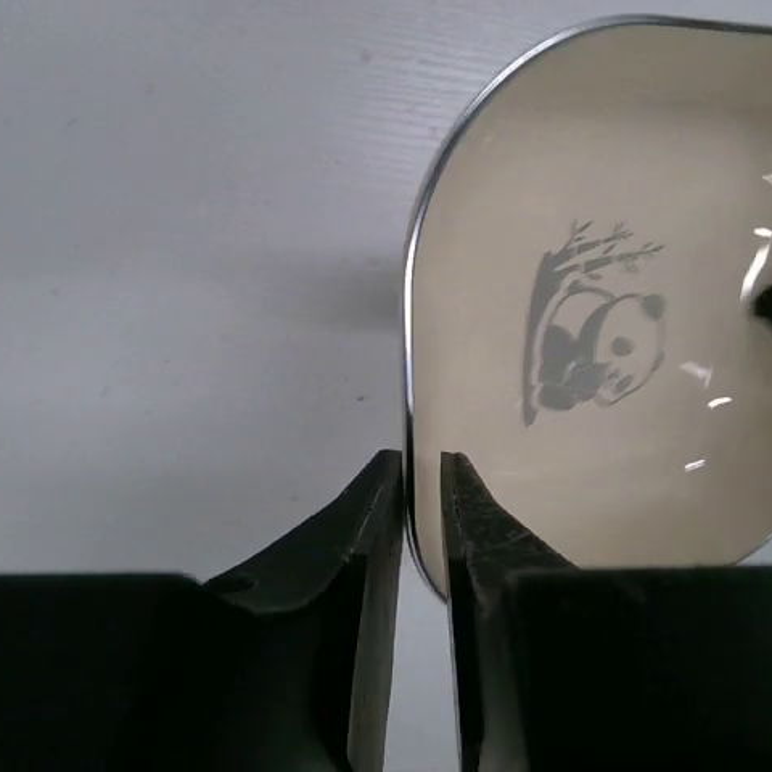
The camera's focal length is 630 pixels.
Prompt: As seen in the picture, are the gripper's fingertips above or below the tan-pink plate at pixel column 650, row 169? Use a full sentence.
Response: The gripper's fingertips appear below the tan-pink plate at pixel column 650, row 169 in the picture.

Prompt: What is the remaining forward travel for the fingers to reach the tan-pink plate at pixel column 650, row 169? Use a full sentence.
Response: Counting only the direction the gripper points, the tan-pink plate at pixel column 650, row 169 is ahead of the jaw tips by 7.0 cm.

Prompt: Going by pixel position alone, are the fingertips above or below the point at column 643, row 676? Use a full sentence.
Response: The fingertips appear above the point at column 643, row 676 in the picture.

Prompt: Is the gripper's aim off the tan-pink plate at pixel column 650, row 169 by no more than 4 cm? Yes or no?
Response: No

